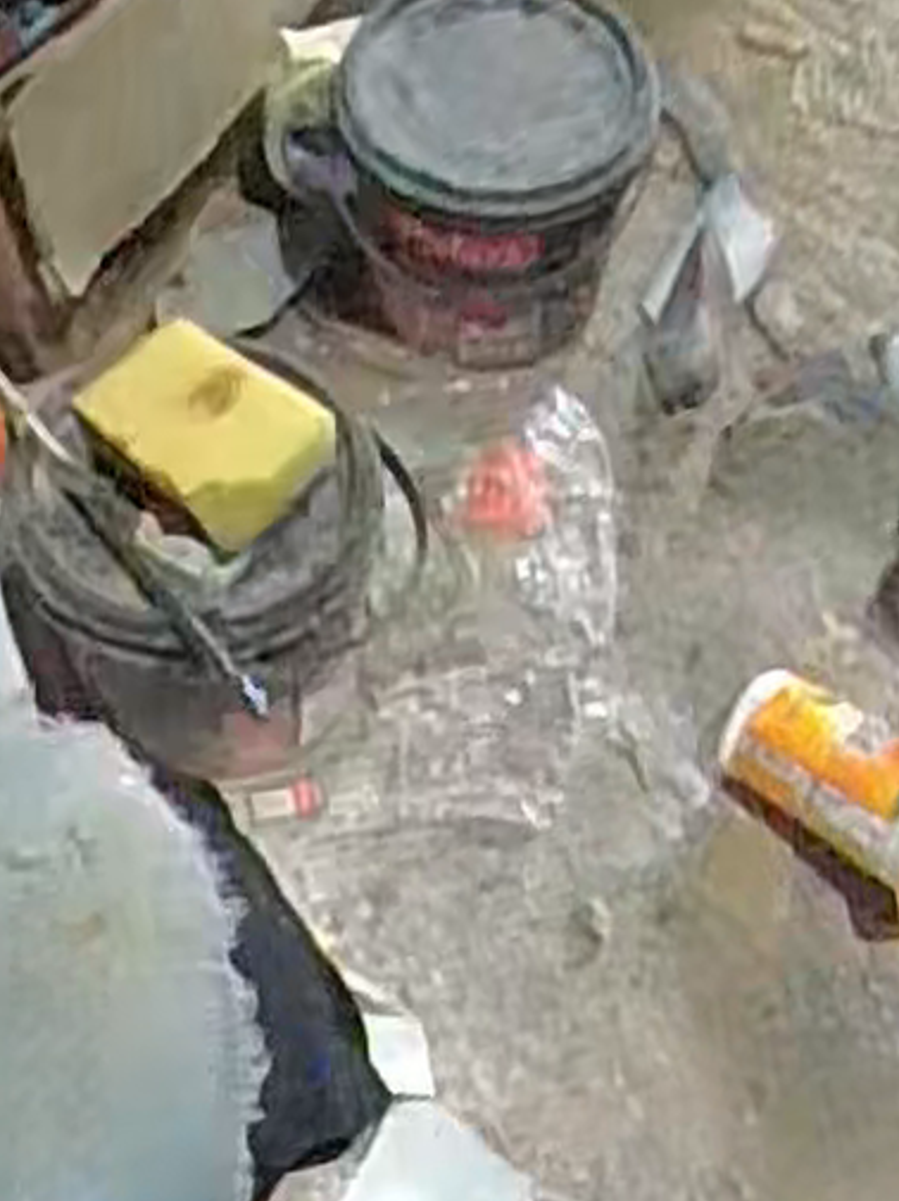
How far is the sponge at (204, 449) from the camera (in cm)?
61.7
